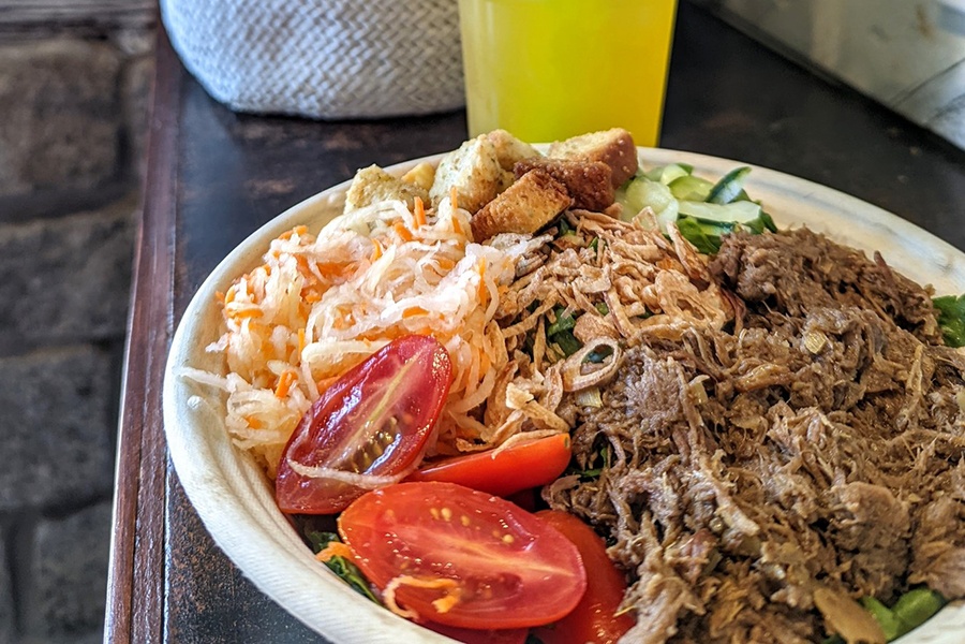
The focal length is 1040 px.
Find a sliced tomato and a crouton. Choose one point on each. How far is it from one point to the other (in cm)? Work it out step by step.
Sliced tomato: pixel (463, 555), depth ≈ 17.5 cm
Crouton: pixel (577, 179), depth ≈ 23.8 cm
Offset across the image ≈ 7.6 cm
Depth offset = 23.8 - 17.5 = 6.3 cm
Straight-line distance = sqrt(offset across the image^2 + depth offset^2) = sqrt(7.6^2 + 6.3^2) = 9.9 cm
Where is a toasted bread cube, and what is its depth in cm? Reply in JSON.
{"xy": [522, 206], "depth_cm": 22.7}
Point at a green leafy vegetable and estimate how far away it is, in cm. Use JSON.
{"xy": [342, 565], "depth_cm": 17.6}
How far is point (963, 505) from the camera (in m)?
0.174
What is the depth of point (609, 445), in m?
0.193
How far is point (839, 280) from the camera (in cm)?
21.7
